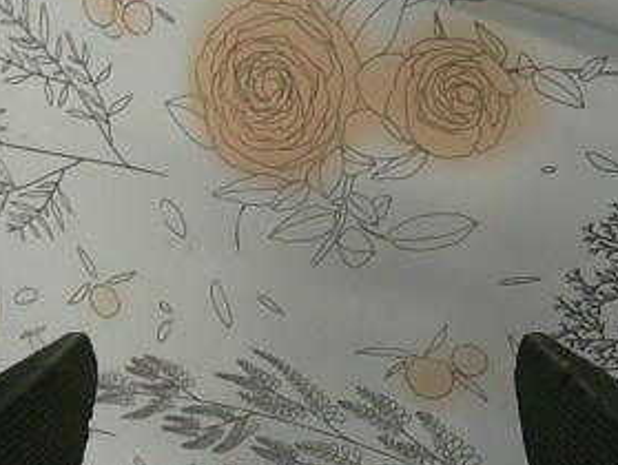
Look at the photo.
**What's the distance from my viewpoint to the spot at pixel [441, 167] in inches?**
7.6 inches

**How far is the spot at pixel [103, 242] from me, looking through this camera in inches?**
9.0 inches

**What's the depth of the spot at pixel [448, 83] in this frame in inches?**
7.4 inches

**I'm trying to figure out if the spot at pixel [477, 136] or the spot at pixel [521, 410] is closer to the camera. Which?**
the spot at pixel [521, 410]

**Please verify whether the lens is less than 20 inches from the spot at pixel [87, 280]. Write 1 for yes and 0 for no.**
1

**The spot at pixel [275, 118] is how far from the camera in inches?**
8.0 inches

**What is the direct line distance between the spot at pixel [87, 280] and the spot at pixel [477, 136] in inches?**
4.4 inches

